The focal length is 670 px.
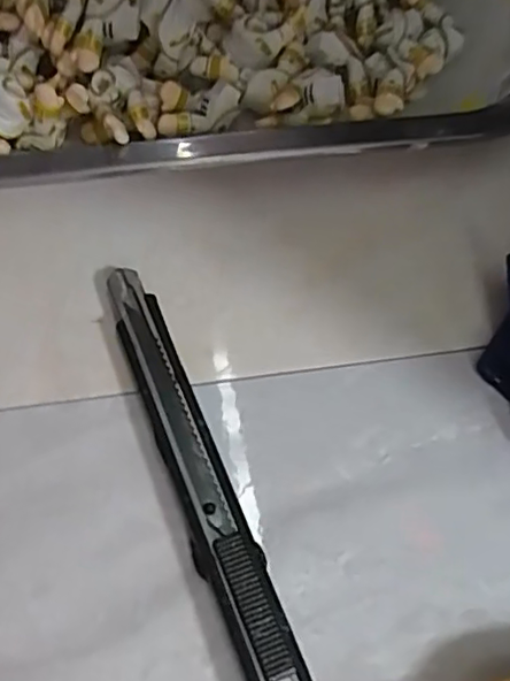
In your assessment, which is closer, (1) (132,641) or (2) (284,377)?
(1) (132,641)

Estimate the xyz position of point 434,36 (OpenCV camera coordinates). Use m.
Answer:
(0.063, -0.108, 0.249)

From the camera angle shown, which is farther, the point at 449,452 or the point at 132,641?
the point at 449,452

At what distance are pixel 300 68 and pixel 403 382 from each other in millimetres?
114

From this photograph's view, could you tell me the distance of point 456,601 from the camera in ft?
0.623

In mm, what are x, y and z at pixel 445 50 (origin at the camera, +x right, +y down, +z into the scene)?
(66, -103, 250)

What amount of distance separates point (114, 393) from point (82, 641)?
70 mm

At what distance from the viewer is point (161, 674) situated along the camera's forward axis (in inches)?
6.84

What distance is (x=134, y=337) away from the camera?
203mm

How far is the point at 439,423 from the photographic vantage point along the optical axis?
0.209 m

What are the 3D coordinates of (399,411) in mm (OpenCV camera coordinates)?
(42, 21, 209)

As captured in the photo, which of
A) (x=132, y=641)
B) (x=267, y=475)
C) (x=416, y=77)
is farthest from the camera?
(x=416, y=77)

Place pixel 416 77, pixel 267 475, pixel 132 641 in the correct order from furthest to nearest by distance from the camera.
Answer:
pixel 416 77, pixel 267 475, pixel 132 641

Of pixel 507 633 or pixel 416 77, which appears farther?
pixel 416 77

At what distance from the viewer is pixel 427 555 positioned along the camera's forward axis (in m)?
0.193

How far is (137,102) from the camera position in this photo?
22.2cm

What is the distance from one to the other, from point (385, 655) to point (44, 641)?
0.089 meters

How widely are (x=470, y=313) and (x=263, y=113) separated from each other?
96 mm

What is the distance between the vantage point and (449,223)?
9.18 inches

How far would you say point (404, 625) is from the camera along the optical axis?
0.609 feet

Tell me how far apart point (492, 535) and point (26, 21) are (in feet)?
0.699

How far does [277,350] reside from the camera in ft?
0.701

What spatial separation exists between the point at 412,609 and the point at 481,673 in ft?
0.071
